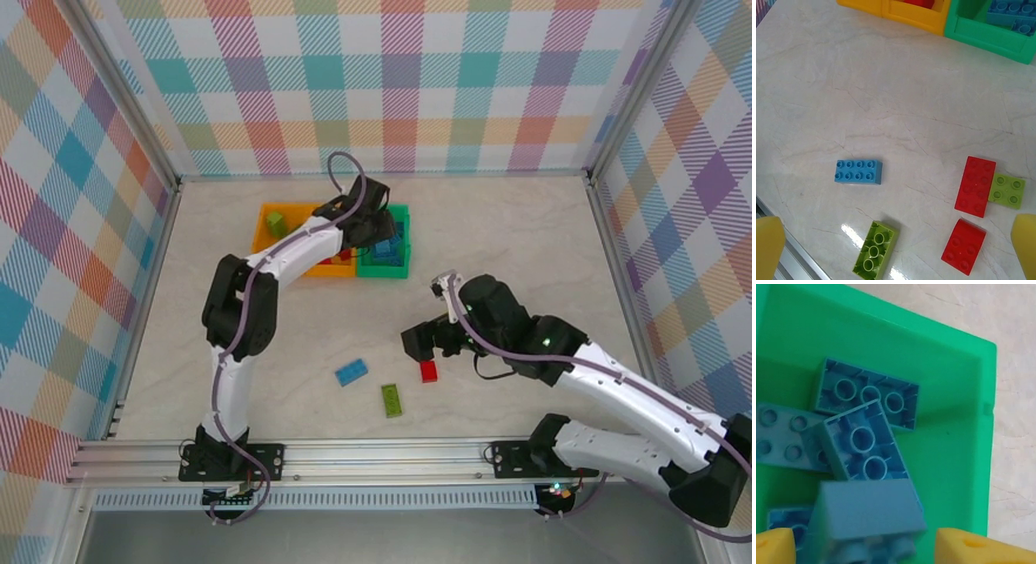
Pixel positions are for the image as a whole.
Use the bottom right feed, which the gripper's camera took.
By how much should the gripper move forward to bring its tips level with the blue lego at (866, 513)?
0.8 centimetres.
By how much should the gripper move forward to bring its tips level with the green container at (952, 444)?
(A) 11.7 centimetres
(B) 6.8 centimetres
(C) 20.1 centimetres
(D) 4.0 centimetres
(B)
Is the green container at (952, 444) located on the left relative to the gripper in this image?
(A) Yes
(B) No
(B)
